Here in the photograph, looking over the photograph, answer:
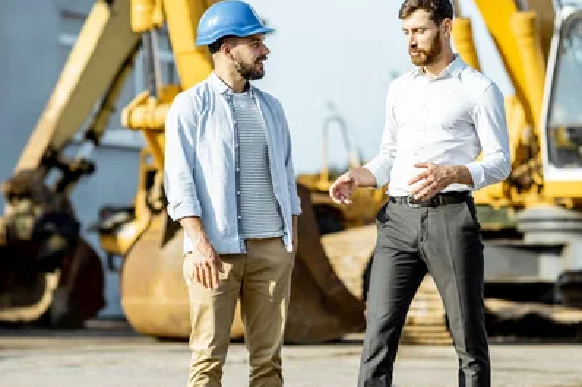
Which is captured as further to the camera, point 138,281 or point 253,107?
point 138,281

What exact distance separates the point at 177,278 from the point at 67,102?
21.8 ft

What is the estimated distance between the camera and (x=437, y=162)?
27.3 ft

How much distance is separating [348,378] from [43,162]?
37.8ft

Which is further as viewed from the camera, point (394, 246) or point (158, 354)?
point (158, 354)

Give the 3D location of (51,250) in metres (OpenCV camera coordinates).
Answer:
(-2.65, 0.63, 24.61)

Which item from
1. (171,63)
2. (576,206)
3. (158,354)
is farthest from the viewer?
(171,63)

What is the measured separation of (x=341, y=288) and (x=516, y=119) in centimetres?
441

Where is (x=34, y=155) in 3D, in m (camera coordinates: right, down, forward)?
(-2.90, -0.43, 25.11)

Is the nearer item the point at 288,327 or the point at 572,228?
the point at 288,327

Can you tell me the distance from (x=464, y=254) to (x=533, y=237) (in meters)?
14.0

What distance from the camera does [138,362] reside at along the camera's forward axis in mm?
16371

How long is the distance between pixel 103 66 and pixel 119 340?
16.7 ft

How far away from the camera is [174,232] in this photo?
19662 millimetres

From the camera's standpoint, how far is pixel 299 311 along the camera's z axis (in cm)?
1860

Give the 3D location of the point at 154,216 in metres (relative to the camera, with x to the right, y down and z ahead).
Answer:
(-1.25, 0.21, 20.27)

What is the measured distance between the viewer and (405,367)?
1583 centimetres

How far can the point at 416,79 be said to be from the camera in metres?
8.46

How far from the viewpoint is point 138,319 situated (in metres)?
19.7

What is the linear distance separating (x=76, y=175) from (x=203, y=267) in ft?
57.1

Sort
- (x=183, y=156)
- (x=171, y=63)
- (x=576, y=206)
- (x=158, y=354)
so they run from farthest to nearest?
(x=171, y=63) → (x=576, y=206) → (x=158, y=354) → (x=183, y=156)

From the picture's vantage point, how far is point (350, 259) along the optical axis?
21.1m

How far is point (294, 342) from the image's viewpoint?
62.6 feet
